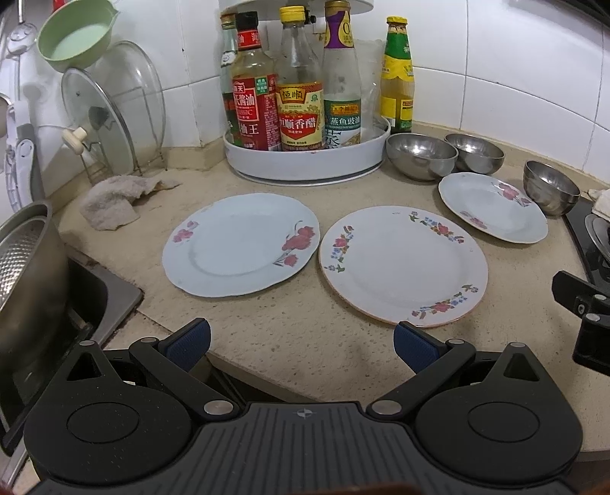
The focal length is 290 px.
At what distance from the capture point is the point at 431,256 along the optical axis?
27.0 cm

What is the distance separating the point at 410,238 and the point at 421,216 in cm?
4.1

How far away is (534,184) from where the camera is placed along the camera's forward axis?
12.37 inches

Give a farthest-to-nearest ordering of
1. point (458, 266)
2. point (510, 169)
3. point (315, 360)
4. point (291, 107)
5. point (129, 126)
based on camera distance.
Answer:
1. point (510, 169)
2. point (129, 126)
3. point (291, 107)
4. point (458, 266)
5. point (315, 360)

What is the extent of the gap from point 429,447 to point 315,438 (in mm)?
23

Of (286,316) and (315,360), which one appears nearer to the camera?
(315,360)

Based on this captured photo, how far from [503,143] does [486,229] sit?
334mm

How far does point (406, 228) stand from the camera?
30.4 centimetres

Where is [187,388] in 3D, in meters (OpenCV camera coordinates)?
(-0.031, 0.035, 0.066)

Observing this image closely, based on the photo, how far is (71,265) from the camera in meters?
0.300

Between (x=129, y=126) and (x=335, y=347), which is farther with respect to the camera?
(x=129, y=126)

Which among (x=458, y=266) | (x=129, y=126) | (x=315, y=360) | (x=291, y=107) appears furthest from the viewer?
(x=129, y=126)

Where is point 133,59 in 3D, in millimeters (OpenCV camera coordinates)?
(-300, -348, 339)

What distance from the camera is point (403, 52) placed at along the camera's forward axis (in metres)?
0.386

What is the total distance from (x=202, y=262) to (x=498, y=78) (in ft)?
2.013

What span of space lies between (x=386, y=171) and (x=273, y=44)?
12.58 inches

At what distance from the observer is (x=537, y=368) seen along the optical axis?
0.066 metres

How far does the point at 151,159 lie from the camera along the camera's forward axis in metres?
0.478

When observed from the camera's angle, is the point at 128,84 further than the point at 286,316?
Yes

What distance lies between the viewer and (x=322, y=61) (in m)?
0.320

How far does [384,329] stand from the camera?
0.219m

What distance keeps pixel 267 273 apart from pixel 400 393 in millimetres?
202

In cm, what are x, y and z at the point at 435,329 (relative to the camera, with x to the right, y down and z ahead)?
(10.9, 5.9, 21.3)
